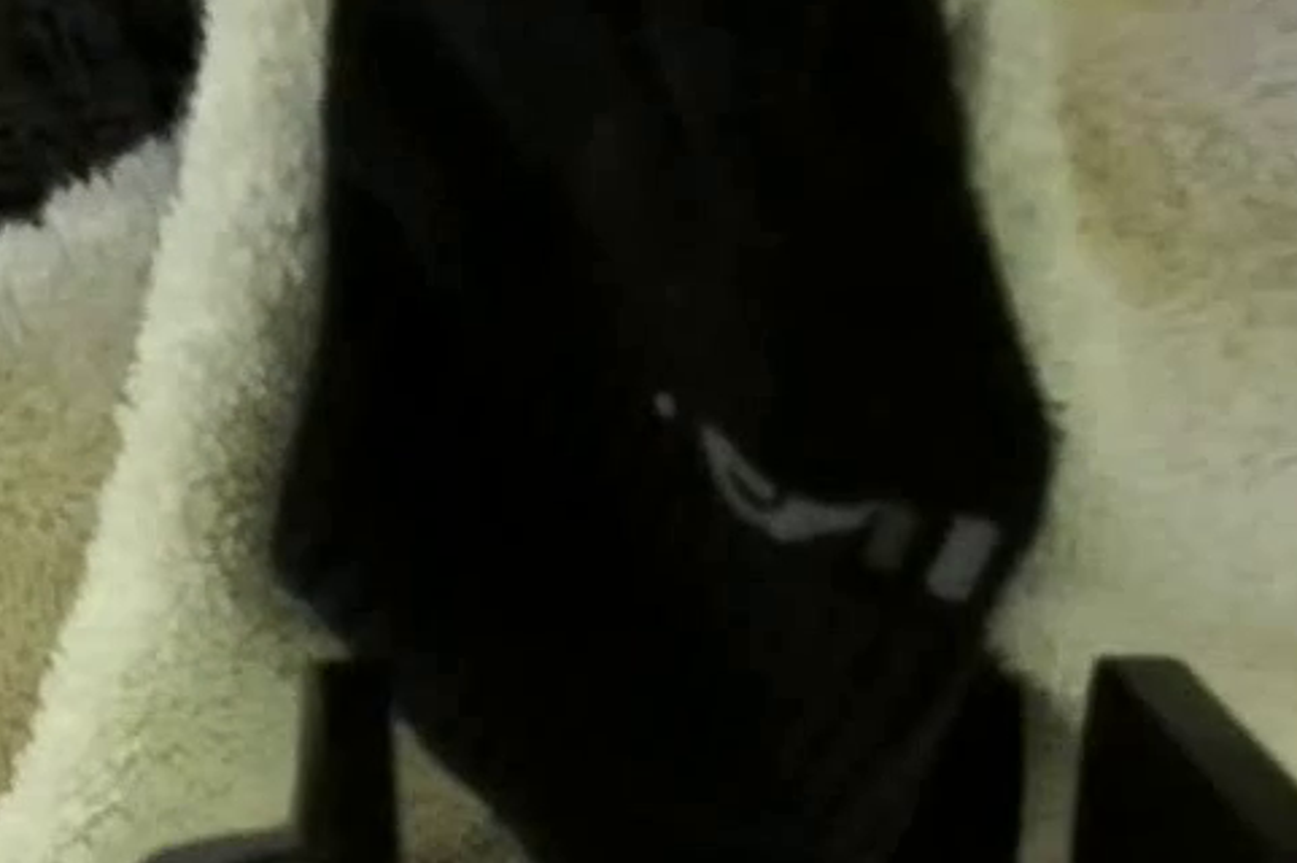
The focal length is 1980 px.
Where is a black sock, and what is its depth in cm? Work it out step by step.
Location: (664, 462)
Opposite edges: (310, 382), (1046, 442)
Size in the image = √((1046 - 310)² + (442 - 382)²) = 738 px
Physical size ≈ 6.7 cm
Depth = focal length × physical size / size in the image = 1980 × 6.7 / 738 = 18.0 cm
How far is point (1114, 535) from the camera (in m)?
0.18
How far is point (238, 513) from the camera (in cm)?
19.9
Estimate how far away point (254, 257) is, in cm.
18.6
